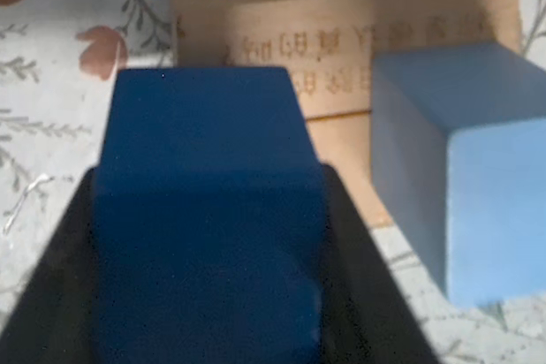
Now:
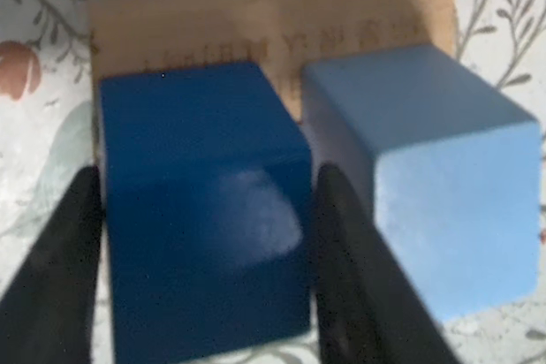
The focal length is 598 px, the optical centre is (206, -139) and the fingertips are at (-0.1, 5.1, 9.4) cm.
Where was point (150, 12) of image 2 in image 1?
[227, 3]
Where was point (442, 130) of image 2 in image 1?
[510, 113]
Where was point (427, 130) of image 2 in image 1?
[495, 113]
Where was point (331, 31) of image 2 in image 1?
[399, 25]
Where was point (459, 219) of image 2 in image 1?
[526, 199]
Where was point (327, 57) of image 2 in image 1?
[395, 50]
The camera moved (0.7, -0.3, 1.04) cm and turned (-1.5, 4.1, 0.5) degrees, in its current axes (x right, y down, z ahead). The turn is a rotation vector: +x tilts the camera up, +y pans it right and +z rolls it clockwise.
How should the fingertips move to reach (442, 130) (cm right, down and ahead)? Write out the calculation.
Same point in image 1: (510, 113)
Lens distortion: small
With the camera's turn undone = (510, 113) rotated by (1.5, -4.1, -0.5) degrees = (457, 85)
Disparity in y = 85 - 130 = -45 px
Pixels from centre = 85 - (-139) = 224 px
Depth = (focal length · move down - pixels from centre · move ahead) / disparity = (598 · (-0.3) - 224 · 1.04) / (-45) = (-179.4 - 232.96) / (-45) = -412.36 / (-45) = 9.2 cm
Right of the camera ≈ 3.6 cm
Down from the camera ≈ 3.9 cm
From the fingertips = (right, down, depth) - fingertips = (3.6, 3.9, 9.2) - (-0.1, 5.1, 9.4) = (3.7, -1.2, -0.2) cm
Between the fingers? maybe
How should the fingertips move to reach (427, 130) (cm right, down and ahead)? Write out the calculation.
Same point in image 1: (495, 113)
Lens distortion: small
With the camera's turn undone = (495, 113) rotated by (1.5, -4.1, -0.5) degrees = (443, 85)
Disparity in y = 85 - 130 = -45 px
Pixels from centre = 85 - (-139) = 224 px
Depth = (focal length · move down - pixels from centre · move ahead) / disparity = (598 · (-0.3) - 224 · 1.04) / (-45) = (-179.4 - 232.96) / (-45) = -412.36 / (-45) = 9.2 cm
Right of the camera ≈ 3.4 cm
Down from the camera ≈ 3.9 cm
From the fingertips = (right, down, depth) - fingertips = (3.4, 3.9, 9.2) - (-0.1, 5.1, 9.4) = (3.5, -1.2, -0.2) cm
Between the fingers? maybe
